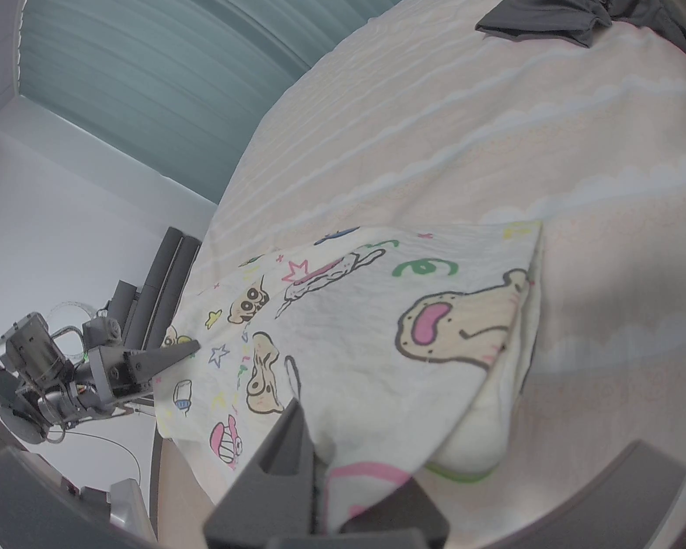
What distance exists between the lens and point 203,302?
0.222 m

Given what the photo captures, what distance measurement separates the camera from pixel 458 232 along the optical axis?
0.417ft

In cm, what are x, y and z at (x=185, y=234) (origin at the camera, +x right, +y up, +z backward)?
(-148.4, 37.8, -182.0)

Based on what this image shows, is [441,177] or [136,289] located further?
[136,289]

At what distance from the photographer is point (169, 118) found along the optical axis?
47.30 inches

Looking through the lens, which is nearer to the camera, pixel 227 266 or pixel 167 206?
pixel 227 266

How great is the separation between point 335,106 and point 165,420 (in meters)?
0.535

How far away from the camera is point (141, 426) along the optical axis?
1.302m

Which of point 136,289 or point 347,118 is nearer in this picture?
point 347,118

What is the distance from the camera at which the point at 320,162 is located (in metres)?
0.302

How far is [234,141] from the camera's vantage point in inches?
58.62

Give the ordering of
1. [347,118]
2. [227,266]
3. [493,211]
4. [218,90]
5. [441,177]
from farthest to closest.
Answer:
[218,90] > [227,266] > [347,118] > [441,177] > [493,211]

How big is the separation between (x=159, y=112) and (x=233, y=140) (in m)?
0.646

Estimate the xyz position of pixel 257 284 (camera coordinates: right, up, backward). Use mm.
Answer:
(-77, -9, -195)

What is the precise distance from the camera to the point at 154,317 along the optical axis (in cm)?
148.2

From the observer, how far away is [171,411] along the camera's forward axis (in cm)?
16.5

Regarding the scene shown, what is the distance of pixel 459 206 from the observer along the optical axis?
13.8cm

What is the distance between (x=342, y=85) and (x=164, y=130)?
1.827 meters

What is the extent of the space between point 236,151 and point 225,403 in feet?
6.446

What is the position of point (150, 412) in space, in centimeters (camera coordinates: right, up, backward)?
(-170.8, -128.3, -140.8)

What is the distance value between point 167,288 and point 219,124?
1418 millimetres

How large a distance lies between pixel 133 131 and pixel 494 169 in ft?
7.905

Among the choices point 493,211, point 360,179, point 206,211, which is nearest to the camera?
point 493,211
